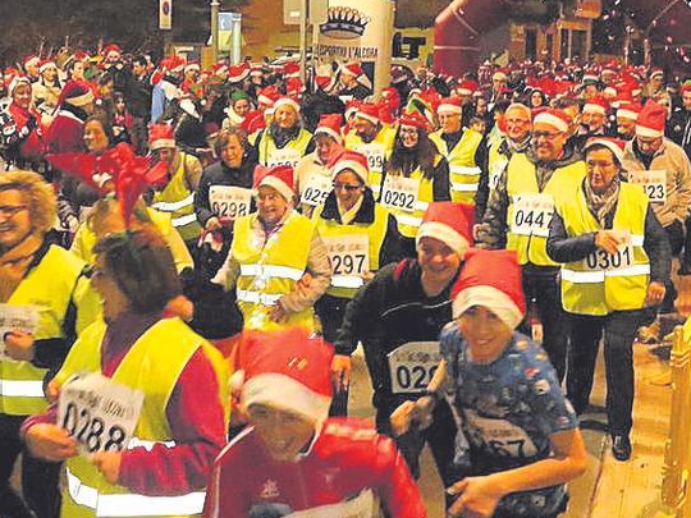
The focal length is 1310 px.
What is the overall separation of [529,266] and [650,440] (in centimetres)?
140

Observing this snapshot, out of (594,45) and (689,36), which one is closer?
(689,36)

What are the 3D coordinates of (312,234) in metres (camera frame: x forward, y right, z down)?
(7.10, -0.18, -0.13)

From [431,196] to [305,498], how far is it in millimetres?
6763

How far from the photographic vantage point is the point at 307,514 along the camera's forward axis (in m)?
3.73

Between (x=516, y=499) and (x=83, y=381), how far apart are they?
5.27ft

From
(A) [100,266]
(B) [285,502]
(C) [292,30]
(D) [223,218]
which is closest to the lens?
(B) [285,502]

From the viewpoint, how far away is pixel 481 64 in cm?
3867

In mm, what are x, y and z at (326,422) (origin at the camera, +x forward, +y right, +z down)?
(3790, -54, 474)

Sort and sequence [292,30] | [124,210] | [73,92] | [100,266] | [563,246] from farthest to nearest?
[292,30]
[73,92]
[563,246]
[124,210]
[100,266]

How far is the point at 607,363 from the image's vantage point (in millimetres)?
8061

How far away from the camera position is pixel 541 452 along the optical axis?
460cm

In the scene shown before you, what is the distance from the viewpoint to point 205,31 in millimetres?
52469

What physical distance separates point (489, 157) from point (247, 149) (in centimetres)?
268

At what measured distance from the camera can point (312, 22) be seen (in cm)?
1731

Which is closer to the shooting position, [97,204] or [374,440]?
[374,440]

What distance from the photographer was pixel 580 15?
53.1m

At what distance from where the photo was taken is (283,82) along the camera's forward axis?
70.4 ft

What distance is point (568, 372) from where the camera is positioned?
8.67 metres

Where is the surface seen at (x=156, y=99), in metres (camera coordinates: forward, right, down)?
(19.38, -2.80, -2.38)

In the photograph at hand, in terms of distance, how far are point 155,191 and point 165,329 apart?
600 cm

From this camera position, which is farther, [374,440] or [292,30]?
[292,30]

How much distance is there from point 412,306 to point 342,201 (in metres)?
1.87
